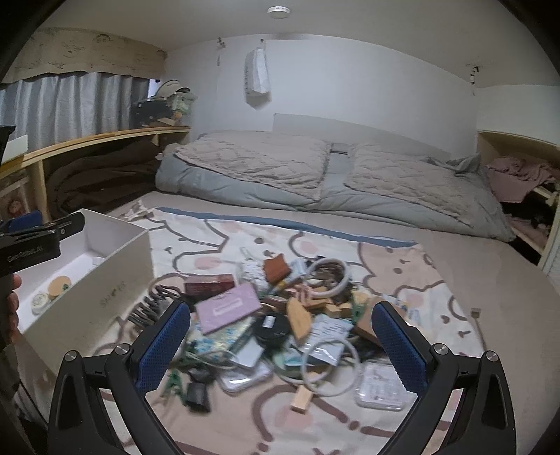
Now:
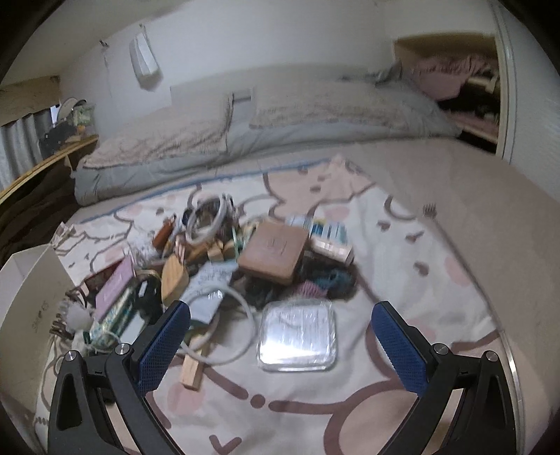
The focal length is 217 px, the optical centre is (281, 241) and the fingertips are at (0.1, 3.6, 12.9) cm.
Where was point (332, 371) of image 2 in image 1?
[402, 412]
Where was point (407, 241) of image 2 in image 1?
[458, 335]
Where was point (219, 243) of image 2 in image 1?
[337, 302]
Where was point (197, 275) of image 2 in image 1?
[318, 324]
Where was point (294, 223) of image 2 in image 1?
[389, 301]
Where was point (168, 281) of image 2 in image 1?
[299, 324]
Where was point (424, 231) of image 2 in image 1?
[471, 331]
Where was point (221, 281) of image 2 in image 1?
[341, 335]
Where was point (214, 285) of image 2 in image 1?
[338, 337]
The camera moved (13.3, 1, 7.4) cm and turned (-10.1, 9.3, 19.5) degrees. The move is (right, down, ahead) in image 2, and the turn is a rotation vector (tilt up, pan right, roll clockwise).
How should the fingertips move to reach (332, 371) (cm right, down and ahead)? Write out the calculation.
Same point in image 1: (402, 412)
Lens distortion: too large to triangulate
Estimated depth ~ 16.0 cm
Right of the camera ~ 4.4 cm
Down from the camera ~ 11.4 cm
Offset = (right, down, depth) - fingertips = (4.4, 11.4, 16.0) - (0.1, 3.6, 12.9) = (4.3, 7.8, 3.1) cm
If I closed now, would that point be between the fingertips? no
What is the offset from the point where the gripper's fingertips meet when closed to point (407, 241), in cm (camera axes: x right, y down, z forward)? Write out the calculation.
Same point in image 1: (458, 335)
Lens distortion: too large to triangulate
Estimated depth ~ 25.9 cm
Right of the camera ~ 17.0 cm
Down from the camera ~ 0.1 cm
Offset = (right, down, depth) - fingertips = (17.0, 0.1, 25.9) - (0.1, 3.6, 12.9) = (16.9, -3.5, 13.0) cm
If I closed now, would that point be between the fingertips? no
